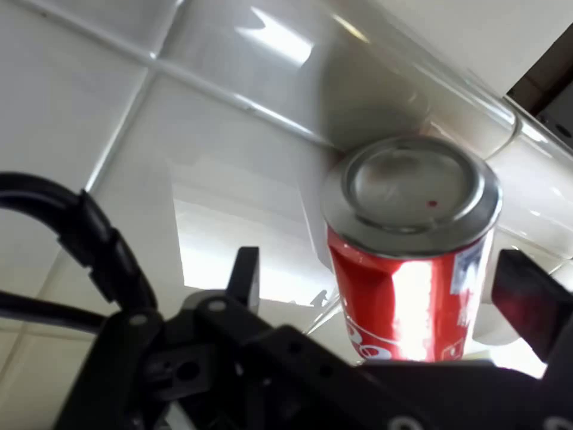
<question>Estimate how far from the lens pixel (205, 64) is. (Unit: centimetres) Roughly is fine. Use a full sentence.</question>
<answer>Relative to the camera, pixel (205, 64) sits at a depth of 15 cm.</answer>
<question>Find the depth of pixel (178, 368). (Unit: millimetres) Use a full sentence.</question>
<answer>The depth of pixel (178, 368) is 112 mm.</answer>
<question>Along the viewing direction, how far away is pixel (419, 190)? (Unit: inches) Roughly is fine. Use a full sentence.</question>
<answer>Pixel (419, 190) is at a depth of 6 in.</answer>
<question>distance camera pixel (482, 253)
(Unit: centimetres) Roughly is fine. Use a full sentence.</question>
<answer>Pixel (482, 253) sits 16 cm from the camera.</answer>
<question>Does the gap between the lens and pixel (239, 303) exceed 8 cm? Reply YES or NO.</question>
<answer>YES</answer>
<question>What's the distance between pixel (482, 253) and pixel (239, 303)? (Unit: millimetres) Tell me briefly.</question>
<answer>Straight-line distance, pixel (482, 253) to pixel (239, 303): 92 mm.</answer>
